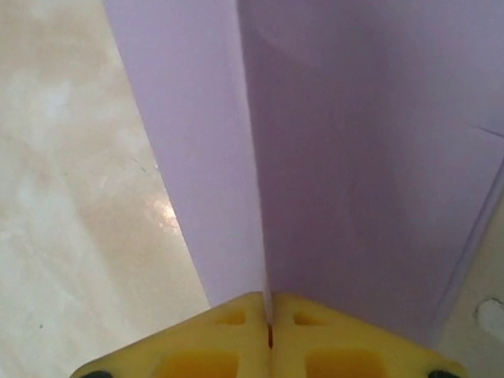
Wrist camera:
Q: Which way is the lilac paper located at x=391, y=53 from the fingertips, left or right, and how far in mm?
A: 22 millimeters right.
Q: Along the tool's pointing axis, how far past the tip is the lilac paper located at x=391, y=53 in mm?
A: Around 17 millimeters.
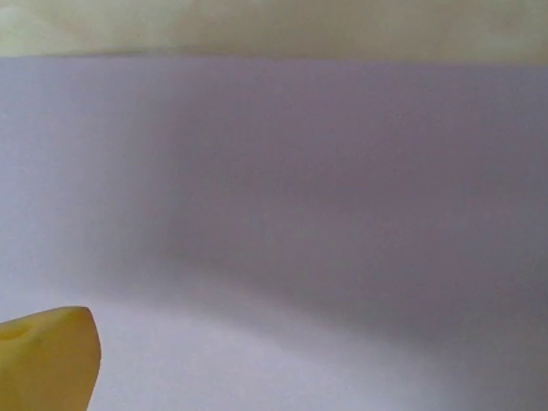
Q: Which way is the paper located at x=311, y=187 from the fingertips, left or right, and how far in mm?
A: 5 millimeters left.
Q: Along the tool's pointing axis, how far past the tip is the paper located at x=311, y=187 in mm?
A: Around 19 millimeters.
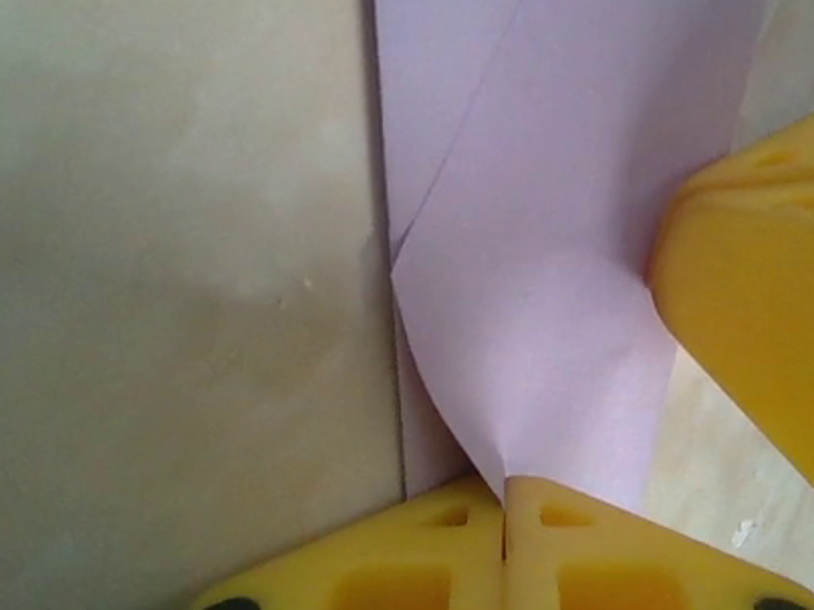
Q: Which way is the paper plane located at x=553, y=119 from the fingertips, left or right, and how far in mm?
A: 5 millimeters right.
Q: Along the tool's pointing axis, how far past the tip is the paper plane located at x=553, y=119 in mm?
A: Around 15 millimeters.
